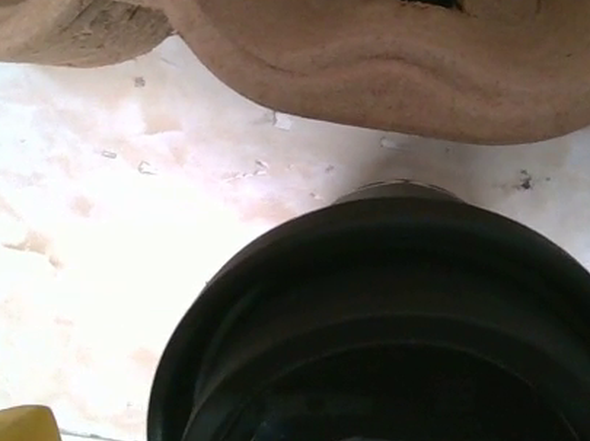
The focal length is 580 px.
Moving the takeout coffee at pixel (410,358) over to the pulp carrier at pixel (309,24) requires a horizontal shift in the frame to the left.
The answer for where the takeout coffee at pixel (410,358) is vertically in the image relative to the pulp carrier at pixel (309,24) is down.
